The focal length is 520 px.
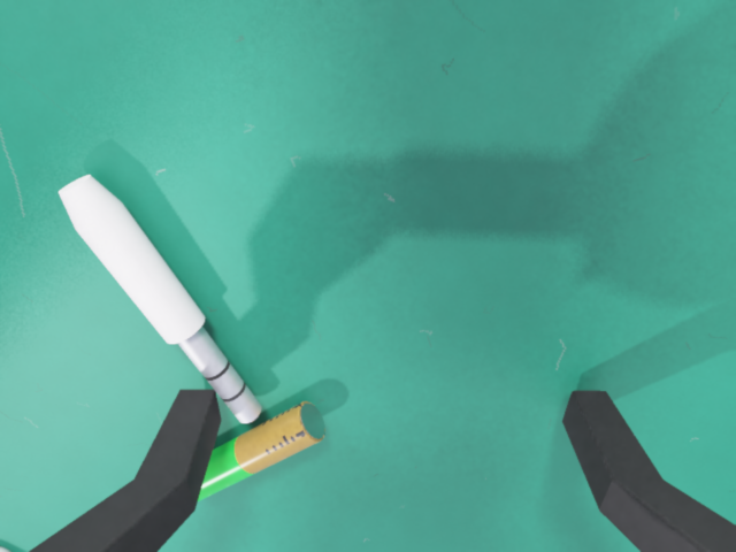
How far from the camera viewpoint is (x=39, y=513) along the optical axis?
16.2cm

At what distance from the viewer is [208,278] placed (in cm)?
11.2

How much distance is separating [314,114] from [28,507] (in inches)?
6.10

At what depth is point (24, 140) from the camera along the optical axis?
0.096 metres

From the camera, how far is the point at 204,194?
101 millimetres

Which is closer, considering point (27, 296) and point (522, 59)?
point (522, 59)

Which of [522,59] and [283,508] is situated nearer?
[522,59]

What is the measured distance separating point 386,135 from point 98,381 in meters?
0.095

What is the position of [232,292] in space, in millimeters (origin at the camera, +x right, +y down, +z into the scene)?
(-30, 4, 114)

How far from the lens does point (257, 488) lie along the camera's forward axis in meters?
0.153

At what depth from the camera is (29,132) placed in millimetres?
95

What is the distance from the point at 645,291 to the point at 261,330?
8.6 cm

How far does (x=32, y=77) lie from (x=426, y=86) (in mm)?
68

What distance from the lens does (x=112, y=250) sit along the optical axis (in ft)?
0.319

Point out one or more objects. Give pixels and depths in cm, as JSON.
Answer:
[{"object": "battery", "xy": [263, 446], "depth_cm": 12.8}, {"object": "plug", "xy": [153, 286], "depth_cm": 10.3}]

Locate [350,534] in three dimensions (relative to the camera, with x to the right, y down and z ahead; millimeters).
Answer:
(-6, 83, 166)

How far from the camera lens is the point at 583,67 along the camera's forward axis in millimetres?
87

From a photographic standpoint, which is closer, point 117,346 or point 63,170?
point 63,170
